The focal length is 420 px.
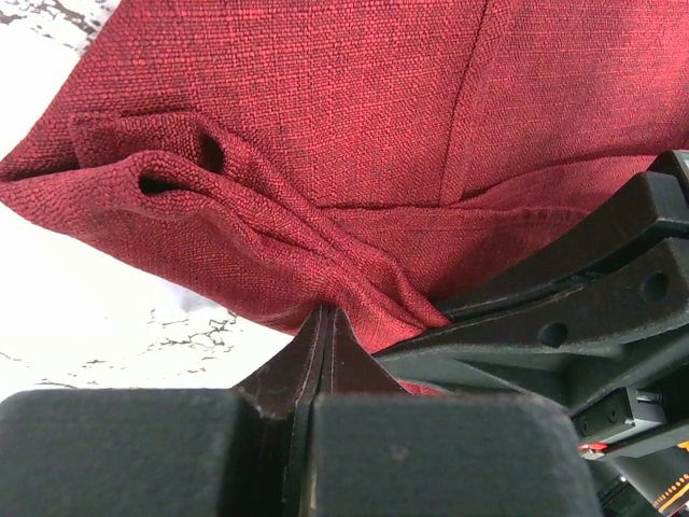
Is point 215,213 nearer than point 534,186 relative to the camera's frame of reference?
Yes

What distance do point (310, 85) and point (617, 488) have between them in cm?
56.4

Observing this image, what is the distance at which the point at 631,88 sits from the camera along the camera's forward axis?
176 millimetres

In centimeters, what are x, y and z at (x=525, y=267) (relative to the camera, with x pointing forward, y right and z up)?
(15.2, 6.5, -0.1)

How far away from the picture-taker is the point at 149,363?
14.5 cm

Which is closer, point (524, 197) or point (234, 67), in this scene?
point (234, 67)

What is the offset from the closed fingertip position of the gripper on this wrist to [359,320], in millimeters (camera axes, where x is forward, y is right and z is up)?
(7, 11, -2)

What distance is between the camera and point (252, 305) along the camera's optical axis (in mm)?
140

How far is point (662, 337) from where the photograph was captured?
4.53 inches

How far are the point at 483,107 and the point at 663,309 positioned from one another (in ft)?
0.278

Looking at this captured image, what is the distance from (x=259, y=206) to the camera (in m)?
0.119

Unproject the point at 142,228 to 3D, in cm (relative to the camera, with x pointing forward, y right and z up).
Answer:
(10.9, -5.3, 0.9)

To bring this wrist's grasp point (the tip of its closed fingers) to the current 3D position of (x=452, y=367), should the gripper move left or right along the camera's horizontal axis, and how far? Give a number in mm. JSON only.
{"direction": "right", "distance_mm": 48}

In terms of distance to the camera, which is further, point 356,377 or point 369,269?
point 369,269

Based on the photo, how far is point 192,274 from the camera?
125 millimetres

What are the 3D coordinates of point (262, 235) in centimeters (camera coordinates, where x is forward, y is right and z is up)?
(12.5, -2.5, 0.8)

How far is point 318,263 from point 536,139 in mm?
105

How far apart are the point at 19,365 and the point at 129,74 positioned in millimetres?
91

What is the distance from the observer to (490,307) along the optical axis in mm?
155

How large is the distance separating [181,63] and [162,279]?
64mm

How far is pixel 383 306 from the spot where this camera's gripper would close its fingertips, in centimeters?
2.2

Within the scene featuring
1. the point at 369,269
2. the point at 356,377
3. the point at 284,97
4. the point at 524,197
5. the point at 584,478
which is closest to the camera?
the point at 584,478

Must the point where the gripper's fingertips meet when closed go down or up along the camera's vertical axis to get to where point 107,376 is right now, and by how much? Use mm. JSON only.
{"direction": "down", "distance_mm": 19}

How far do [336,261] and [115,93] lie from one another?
0.254 feet

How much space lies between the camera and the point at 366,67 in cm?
11.8

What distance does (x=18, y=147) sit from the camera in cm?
9.1

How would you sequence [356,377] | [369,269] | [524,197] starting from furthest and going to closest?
[524,197] > [369,269] > [356,377]
